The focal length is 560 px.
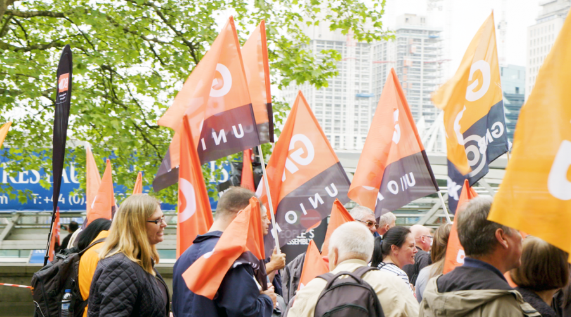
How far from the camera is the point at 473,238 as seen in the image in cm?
235

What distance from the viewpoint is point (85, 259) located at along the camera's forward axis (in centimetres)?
384

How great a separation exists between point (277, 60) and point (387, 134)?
479cm

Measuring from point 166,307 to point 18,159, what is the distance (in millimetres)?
6763

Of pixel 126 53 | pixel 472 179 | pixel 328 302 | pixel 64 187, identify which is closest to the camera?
pixel 328 302

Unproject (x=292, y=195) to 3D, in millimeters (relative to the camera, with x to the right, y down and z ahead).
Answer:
(60, 335, 5082)

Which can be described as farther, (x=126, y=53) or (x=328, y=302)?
(x=126, y=53)

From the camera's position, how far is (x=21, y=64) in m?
7.89

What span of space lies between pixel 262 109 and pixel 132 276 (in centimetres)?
211

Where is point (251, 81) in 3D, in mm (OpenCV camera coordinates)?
(-306, -696, 5086)

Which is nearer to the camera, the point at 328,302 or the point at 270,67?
the point at 328,302

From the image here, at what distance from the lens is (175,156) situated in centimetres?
460

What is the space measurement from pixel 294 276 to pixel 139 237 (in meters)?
2.26

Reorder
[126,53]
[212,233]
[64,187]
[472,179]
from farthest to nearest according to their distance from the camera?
[64,187], [126,53], [472,179], [212,233]

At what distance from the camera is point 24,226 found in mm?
13406

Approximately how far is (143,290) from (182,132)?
138 cm

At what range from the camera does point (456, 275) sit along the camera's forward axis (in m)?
2.31

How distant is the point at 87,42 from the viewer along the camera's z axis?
9258 mm

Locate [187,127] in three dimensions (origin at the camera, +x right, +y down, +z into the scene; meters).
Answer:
(-0.74, -0.23, 4.26)

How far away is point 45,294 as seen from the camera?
4.01m

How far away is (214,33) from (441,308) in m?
7.41

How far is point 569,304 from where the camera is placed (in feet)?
9.59

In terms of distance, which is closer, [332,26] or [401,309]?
[401,309]
